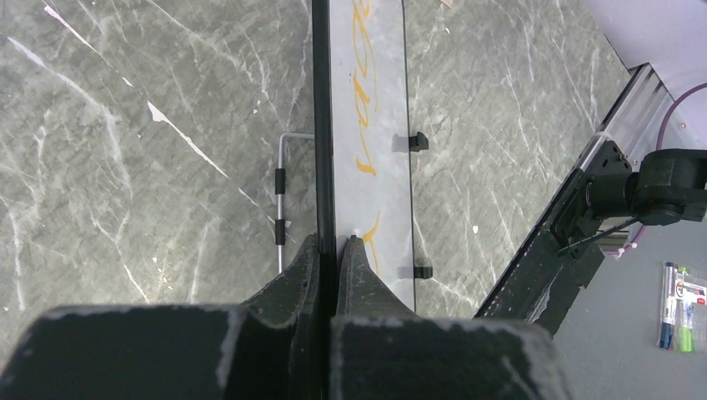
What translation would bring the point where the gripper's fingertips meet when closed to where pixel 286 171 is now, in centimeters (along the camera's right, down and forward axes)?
(-6.4, -5.0, 23.1)

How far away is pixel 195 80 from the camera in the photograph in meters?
0.353

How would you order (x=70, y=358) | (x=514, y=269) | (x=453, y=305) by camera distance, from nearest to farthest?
(x=70, y=358), (x=453, y=305), (x=514, y=269)

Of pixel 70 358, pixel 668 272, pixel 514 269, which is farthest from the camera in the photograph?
pixel 668 272

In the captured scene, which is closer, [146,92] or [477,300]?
[146,92]

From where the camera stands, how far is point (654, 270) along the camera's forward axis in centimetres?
59.6

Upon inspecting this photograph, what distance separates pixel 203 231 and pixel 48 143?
0.146m

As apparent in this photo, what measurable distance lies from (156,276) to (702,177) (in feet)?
1.949

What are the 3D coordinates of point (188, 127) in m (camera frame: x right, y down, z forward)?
(-0.160, -0.073, 0.347)

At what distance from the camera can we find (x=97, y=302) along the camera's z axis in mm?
311

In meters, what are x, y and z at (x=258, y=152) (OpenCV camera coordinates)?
(-0.097, -0.051, 0.371)

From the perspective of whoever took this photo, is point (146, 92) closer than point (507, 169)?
Yes

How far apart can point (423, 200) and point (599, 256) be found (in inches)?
12.56

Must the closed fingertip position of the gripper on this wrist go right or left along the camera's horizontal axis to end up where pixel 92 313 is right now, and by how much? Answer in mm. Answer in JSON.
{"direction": "left", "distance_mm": 20}

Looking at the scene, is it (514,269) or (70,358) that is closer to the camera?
(70,358)

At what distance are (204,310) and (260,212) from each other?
341 mm

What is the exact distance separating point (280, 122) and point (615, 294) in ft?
1.864

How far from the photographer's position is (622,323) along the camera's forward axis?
1.833 ft

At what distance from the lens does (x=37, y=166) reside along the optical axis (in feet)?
0.989

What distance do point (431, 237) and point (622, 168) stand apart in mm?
372

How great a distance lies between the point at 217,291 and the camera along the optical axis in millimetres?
348

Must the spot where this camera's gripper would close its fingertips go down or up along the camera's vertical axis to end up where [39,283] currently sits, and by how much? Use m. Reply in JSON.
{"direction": "down", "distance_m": 0.051}

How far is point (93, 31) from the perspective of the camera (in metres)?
0.323

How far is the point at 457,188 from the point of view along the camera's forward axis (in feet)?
1.512

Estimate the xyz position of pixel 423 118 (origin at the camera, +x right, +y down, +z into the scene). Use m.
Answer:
(0.088, -0.104, 0.449)

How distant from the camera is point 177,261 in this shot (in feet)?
1.104

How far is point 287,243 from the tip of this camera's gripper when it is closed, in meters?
0.237
